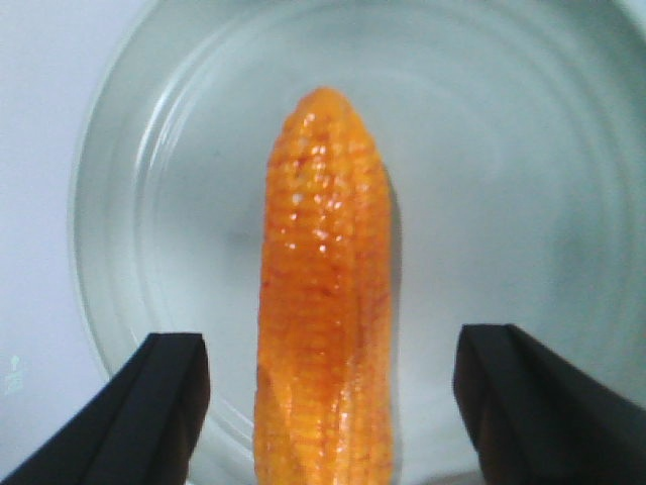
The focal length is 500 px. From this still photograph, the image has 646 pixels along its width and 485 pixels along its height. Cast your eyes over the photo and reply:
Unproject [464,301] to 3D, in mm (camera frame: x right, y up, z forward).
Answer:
(48, -23, 164)

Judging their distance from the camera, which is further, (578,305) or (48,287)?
(48,287)

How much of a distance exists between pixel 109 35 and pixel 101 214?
76 mm

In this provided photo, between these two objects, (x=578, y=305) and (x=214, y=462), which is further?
(x=214, y=462)

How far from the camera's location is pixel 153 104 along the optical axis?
7.15 inches

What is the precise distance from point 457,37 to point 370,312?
89 mm

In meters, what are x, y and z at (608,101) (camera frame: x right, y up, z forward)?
(0.080, 0.036, 0.139)

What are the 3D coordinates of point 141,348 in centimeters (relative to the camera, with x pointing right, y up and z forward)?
(-3.7, -2.4, 10.3)

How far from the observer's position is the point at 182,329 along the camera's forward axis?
197mm

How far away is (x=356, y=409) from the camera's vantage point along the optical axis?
0.140m

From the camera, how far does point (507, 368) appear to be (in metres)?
0.103

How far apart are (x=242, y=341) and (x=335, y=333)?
64 millimetres

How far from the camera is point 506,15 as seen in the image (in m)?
0.148

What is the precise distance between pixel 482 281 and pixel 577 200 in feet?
0.122

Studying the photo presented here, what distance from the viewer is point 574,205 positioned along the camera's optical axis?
14.9 centimetres

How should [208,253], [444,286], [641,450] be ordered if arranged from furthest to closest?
[208,253] > [444,286] > [641,450]

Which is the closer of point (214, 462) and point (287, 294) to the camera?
point (287, 294)

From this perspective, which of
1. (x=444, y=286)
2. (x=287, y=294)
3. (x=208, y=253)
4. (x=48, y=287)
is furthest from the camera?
(x=48, y=287)

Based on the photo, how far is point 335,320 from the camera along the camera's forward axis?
0.137 m

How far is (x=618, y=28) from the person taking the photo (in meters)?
0.127

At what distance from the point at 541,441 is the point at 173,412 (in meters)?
0.062

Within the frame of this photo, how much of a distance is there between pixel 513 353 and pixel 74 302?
19.2 centimetres

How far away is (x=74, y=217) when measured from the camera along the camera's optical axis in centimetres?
18.2
